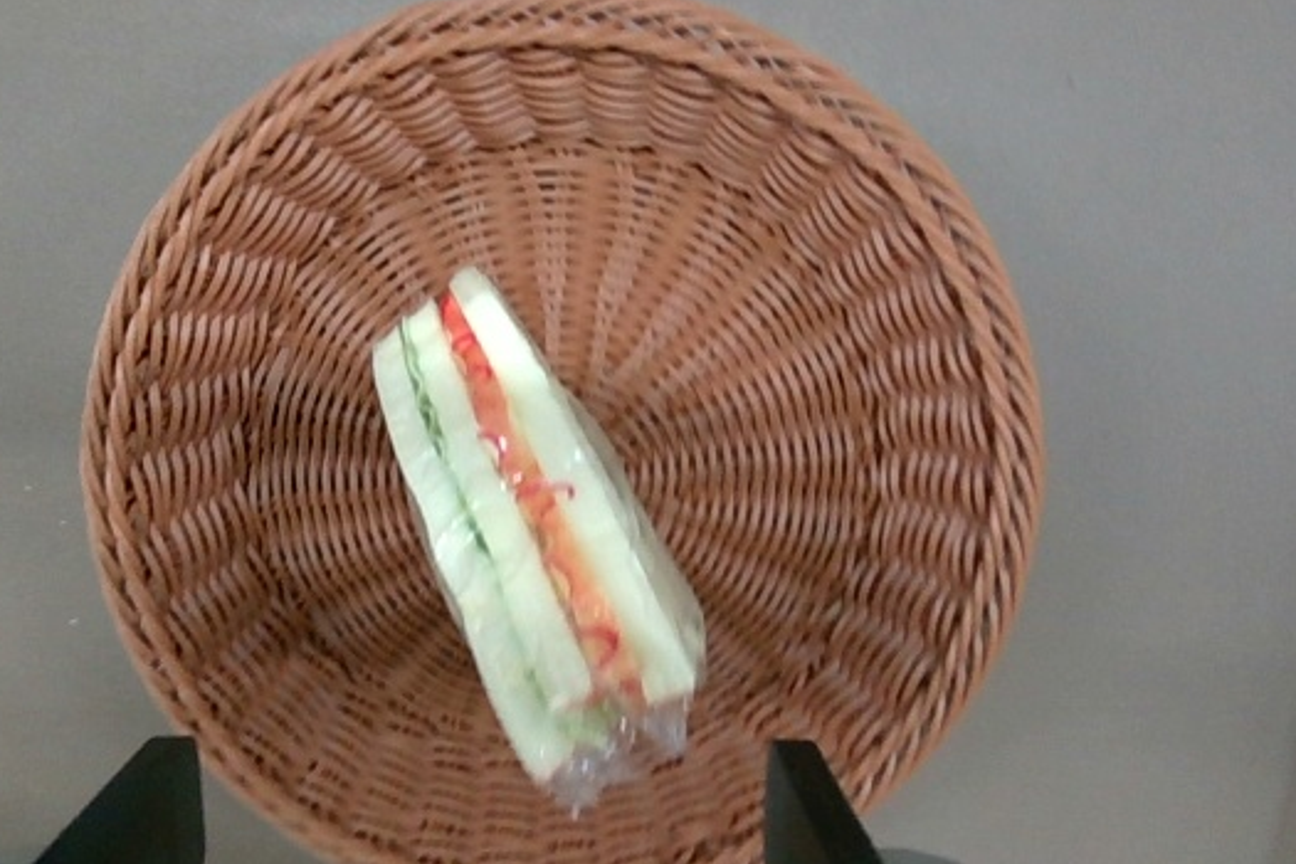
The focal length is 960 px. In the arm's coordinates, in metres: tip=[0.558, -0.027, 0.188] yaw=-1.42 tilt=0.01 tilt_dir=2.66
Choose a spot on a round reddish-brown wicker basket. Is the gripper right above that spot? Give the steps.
Round reddish-brown wicker basket: at (744, 262)
Spot straight below the gripper: (512, 604)
Error right in the picture ≈ 0.074 m
Error up in the picture ≈ 0.085 m
Picture right, in the arm's axes = (cos(yaw), sin(yaw)) = (cos(-1.42), sin(-1.42)) = (0.150, -0.989)
Picture up, in the arm's axes = (-sin(yaw), cos(yaw)) = (0.989, 0.150)
Move = error right · picture right + error up · picture up = 0.074 · (0.150, -0.989) + 0.085 · (0.989, 0.150) = (0.095, -0.060) m
New position = tip + move = (0.558, -0.027) + (0.095, -0.060) = (0.653, -0.087) m
Length of the move = √(0.095² + (-0.060)²) = 0.112 m
Lined up (within 0.02 m)? 0.112 ≥ 0.02, so no
